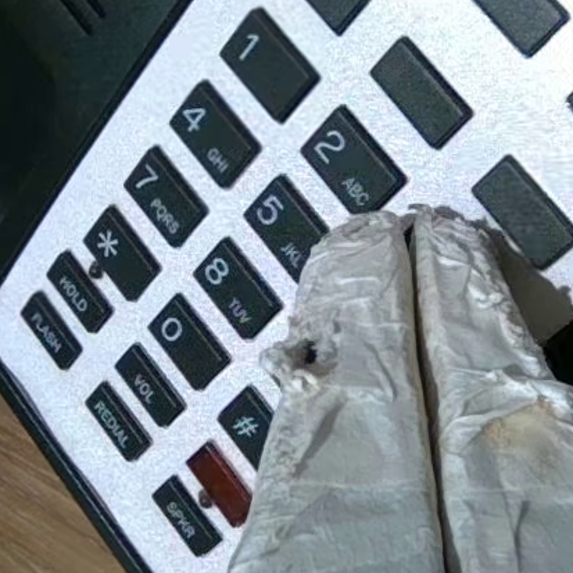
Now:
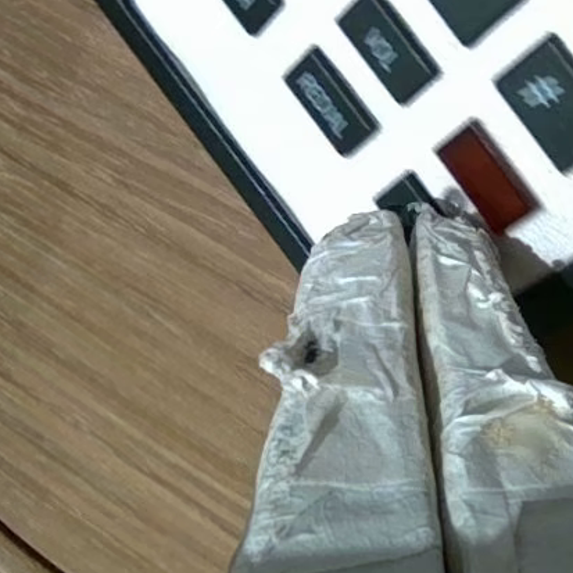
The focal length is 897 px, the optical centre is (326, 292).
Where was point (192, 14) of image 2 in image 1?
[24, 352]
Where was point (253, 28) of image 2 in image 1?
[63, 365]
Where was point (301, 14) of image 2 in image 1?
[93, 359]
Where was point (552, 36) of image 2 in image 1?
[249, 387]
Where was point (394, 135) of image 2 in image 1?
[161, 447]
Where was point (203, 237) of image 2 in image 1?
[66, 502]
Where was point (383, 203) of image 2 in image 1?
[159, 497]
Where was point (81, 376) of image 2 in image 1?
out of view
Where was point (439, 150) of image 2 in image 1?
[190, 461]
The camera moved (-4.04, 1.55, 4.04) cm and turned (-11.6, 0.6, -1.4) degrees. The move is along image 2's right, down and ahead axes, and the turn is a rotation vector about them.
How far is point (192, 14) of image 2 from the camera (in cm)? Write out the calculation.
Match in image 1: (24, 352)
Lens distortion: small
Without the rotation = (24, 352) rotated by (11.6, -0.6, 1.4) degrees = (12, 162)
Parallax in x = 12 − 192 = -180 px
Pixels from centre = 12 − 326 = -314 px
Depth = (focal length × move right − pixels from centre × move ahead) ÷ parallax = (897 × (-4.04) − (-314) × 4.04) ÷ (-180) = (-3623.88 − (-1268.56)) ÷ (-180) = -2355.32 ÷ (-180) = 13.1 cm
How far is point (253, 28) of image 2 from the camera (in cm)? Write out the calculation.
Match in image 1: (63, 365)
Lens distortion: small
Without the rotation = (63, 365) rotated by (11.6, -0.6, 1.4) degrees = (52, 176)
Parallax in x = 52 − 253 = -201 px
Pixels from centre = 52 − 326 = -274 px
Depth = (focal length × move right − pixels from centre × move ahead) ÷ parallax = (897 × (-4.04) − (-274) × 4.04) ÷ (-201) = (-3623.88 − (-1106.96)) ÷ (-201) = -2516.92 ÷ (-201) = 12.5 cm
